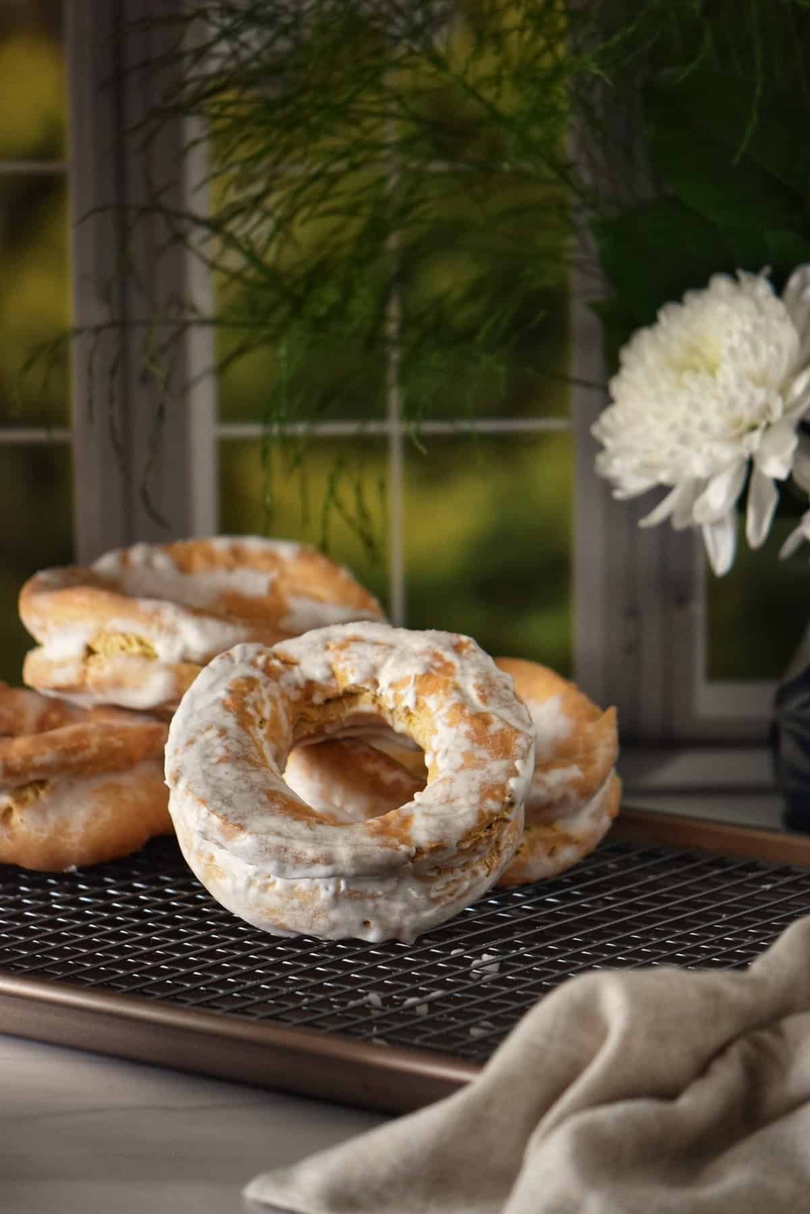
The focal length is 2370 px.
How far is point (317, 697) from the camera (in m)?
0.664
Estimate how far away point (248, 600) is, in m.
0.758
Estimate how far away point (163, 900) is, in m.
0.657
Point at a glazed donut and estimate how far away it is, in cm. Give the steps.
Pixel: (327, 847)
Edges: (170, 799), (531, 763)
Size in pixels = √((531 − 170)² + (799 − 763)²) = 363 px
True size ≈ 9.5 cm
Depth = focal length × true size ÷ size in pixels = 2370 × 9.5 ÷ 363 = 62.0 cm
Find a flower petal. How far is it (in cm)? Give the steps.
Pixel: (761, 508)
Edges: (757, 546), (758, 468)
Size in pixels = √((758 − 757)² + (546 − 468)²) = 78 px
True size ≈ 2.4 cm
Depth = focal length × true size ÷ size in pixels = 2370 × 2.4 ÷ 78 = 72.9 cm
